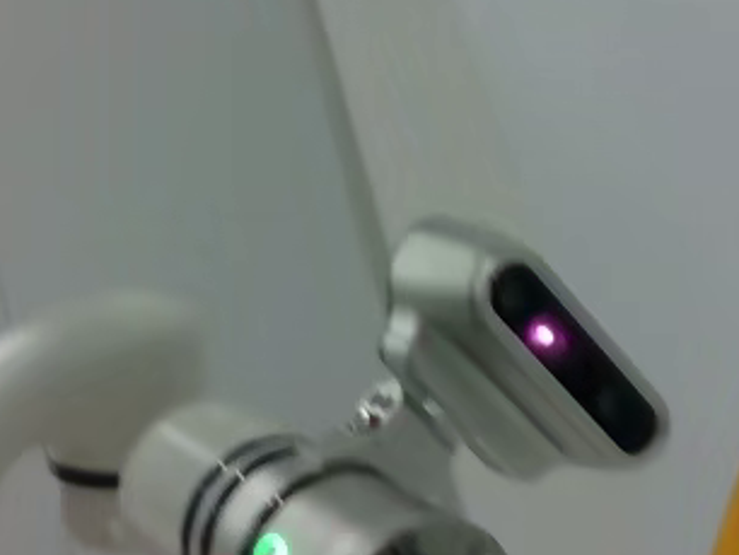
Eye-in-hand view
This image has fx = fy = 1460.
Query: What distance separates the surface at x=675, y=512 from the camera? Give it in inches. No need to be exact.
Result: 36 in
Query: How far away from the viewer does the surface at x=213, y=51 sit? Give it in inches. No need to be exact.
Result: 57 in
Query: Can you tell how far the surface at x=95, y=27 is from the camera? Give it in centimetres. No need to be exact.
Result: 143 cm
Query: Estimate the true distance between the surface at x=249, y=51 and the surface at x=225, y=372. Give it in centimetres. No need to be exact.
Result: 32 cm
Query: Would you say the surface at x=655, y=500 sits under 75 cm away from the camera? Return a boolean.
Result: False
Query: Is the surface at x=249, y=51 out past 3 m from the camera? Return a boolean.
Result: False
